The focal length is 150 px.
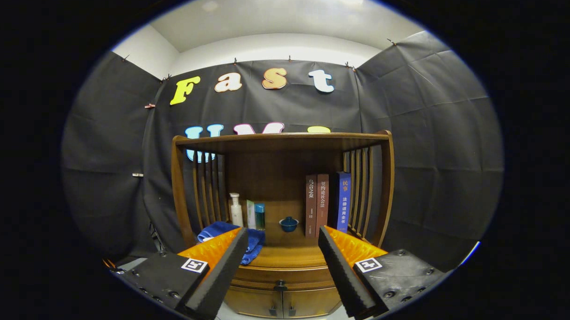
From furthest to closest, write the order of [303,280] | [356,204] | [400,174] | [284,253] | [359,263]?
[400,174], [356,204], [284,253], [303,280], [359,263]

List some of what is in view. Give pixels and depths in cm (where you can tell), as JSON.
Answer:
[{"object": "white bottle", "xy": [235, 210], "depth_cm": 54.1}, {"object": "small blue bowl", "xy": [288, 224], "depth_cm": 52.9}, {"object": "blue cloth", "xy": [253, 240], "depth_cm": 37.5}, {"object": "small wooden cabinet", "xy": [281, 147]}, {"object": "dark knob", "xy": [280, 286]}, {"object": "countertop", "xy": [285, 257], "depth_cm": 35.4}]

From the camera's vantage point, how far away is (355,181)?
51.1 centimetres

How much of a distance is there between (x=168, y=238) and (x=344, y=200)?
1450 mm

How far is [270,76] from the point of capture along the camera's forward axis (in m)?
0.969

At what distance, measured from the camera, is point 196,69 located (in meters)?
0.987

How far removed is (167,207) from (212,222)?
0.847 m

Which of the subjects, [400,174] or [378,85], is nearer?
[400,174]

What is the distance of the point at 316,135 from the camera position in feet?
0.970

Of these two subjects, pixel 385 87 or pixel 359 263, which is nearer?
pixel 359 263

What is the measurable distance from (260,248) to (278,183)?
33.6cm

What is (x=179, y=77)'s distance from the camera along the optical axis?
97.1cm

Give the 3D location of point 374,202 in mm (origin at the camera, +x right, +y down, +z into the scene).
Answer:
(579, 306, 823)

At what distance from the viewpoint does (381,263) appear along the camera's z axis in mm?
52

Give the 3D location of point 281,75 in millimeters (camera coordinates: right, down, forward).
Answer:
(-28, -723, 970)

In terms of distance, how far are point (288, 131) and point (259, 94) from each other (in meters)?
0.375

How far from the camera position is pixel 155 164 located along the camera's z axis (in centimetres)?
90.9

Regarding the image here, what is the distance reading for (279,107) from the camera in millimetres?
955
